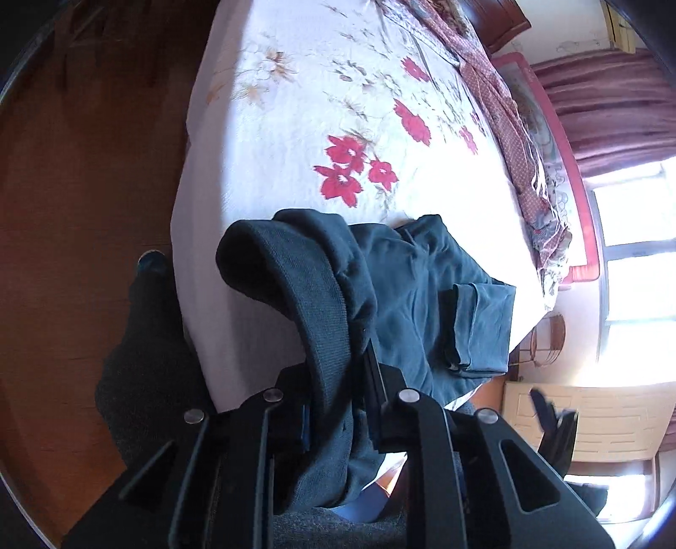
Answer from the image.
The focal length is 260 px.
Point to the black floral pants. The camera can't see the black floral pants from here.
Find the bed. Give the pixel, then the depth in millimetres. (295, 105), 227 millimetres
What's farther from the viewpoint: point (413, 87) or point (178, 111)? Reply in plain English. I'd go with point (178, 111).
